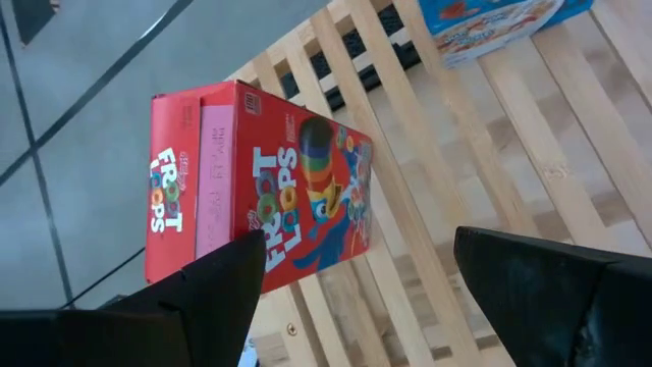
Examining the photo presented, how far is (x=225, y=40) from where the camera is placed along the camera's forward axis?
1341 mm

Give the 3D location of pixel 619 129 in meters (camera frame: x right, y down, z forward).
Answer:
(0.142, -0.028, 0.159)

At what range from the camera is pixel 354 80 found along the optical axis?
8.58 inches

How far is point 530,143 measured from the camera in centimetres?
17.5

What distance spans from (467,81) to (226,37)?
1.37m

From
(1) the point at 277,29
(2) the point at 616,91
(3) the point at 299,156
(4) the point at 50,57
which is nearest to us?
(3) the point at 299,156

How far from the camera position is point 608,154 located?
160 mm

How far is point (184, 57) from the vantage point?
142.5cm

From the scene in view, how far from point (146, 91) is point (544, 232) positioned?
1.71 metres

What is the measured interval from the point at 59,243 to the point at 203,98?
6.950 feet

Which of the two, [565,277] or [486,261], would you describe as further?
[486,261]

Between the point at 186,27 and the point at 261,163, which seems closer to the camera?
the point at 261,163

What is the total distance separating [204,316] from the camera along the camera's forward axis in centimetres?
6.7

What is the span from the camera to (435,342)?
19.2 cm

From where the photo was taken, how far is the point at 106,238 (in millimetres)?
1559

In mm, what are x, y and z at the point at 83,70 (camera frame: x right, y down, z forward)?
(-1289, -608, 1706)

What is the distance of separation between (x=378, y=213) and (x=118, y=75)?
1.83m

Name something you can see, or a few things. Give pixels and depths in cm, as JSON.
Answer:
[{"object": "red box", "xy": [259, 199], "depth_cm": 11.3}]
